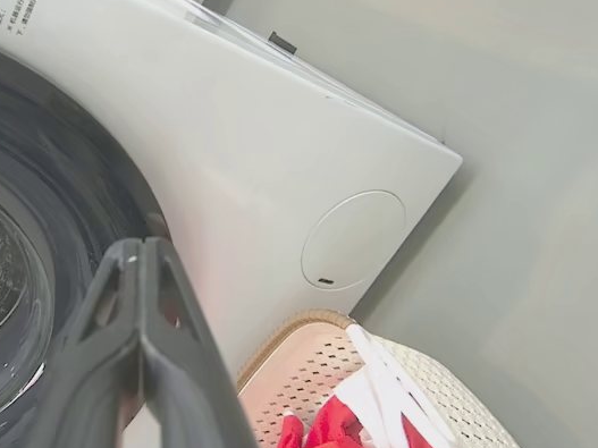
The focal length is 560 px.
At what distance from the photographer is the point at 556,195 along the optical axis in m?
0.546

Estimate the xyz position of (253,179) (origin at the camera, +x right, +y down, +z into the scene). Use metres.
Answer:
(-0.039, -0.038, 0.473)

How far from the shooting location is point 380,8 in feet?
2.597

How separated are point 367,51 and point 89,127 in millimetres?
508

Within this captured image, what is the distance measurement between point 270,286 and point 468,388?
0.187 m

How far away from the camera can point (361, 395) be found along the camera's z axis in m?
0.507

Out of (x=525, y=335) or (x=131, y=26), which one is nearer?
(x=131, y=26)

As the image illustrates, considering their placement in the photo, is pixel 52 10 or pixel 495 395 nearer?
pixel 52 10

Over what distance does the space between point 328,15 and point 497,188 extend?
0.429m

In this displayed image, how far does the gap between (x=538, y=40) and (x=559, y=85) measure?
2.43 inches

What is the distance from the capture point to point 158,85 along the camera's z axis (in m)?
0.393

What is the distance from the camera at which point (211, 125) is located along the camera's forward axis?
16.93 inches

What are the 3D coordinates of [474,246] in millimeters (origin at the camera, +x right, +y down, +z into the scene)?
(164, 22, 588)

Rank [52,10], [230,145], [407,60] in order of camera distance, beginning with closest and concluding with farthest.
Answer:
[52,10] → [230,145] → [407,60]

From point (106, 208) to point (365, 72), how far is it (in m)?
0.479

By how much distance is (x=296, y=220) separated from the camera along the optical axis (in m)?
0.517

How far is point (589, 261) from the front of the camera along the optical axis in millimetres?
511

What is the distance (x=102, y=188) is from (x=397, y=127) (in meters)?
0.272

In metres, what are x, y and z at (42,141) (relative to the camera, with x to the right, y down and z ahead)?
(-0.173, -0.058, 0.354)

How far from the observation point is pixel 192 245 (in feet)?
1.541

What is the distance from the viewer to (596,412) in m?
0.471

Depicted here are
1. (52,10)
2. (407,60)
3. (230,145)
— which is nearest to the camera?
(52,10)
